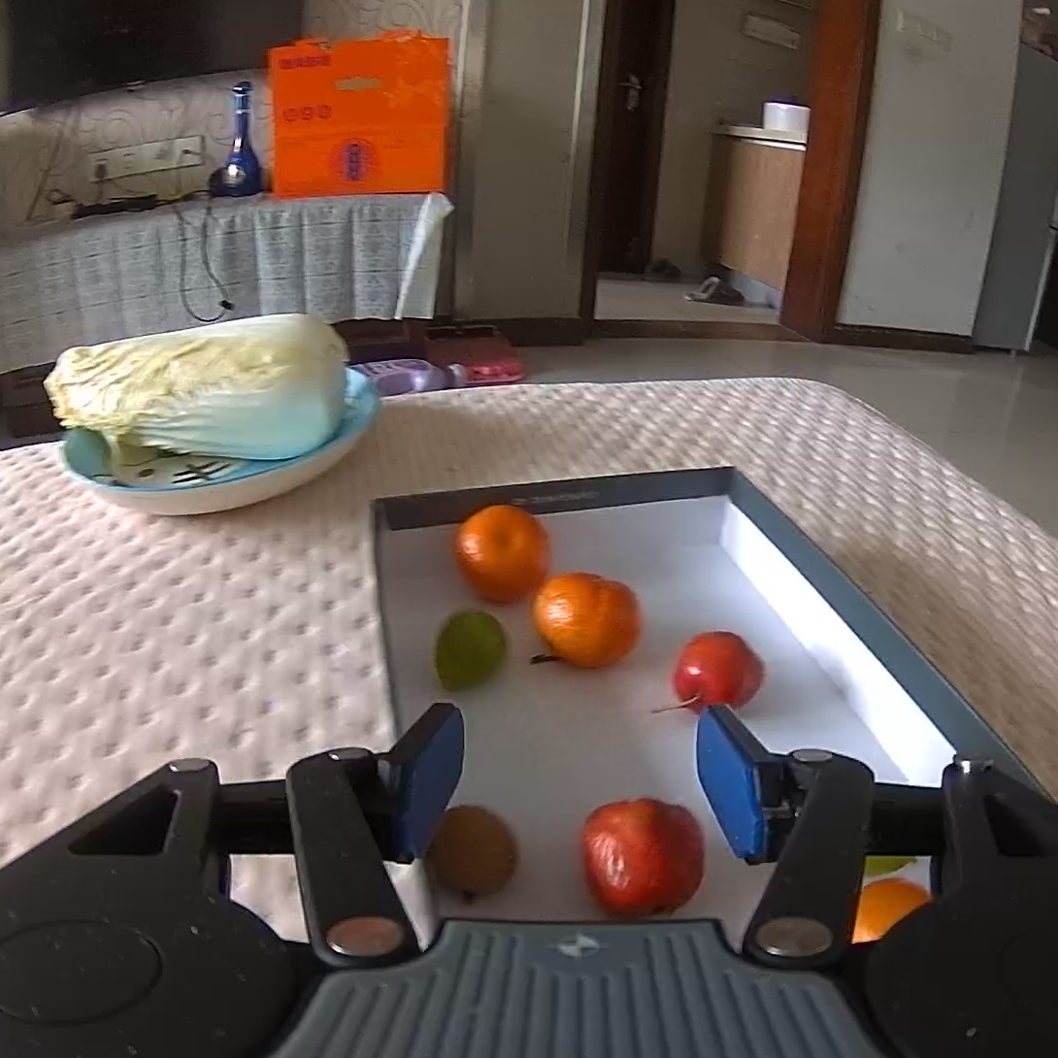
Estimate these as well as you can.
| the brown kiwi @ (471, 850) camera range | 18.4 centimeters |
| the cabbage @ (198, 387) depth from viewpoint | 35.3 centimeters |
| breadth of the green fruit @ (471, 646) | 2.7 centimeters |
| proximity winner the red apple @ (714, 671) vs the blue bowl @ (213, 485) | the red apple |
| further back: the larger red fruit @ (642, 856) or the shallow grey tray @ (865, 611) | the shallow grey tray |
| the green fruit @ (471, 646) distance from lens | 25.2 centimeters |
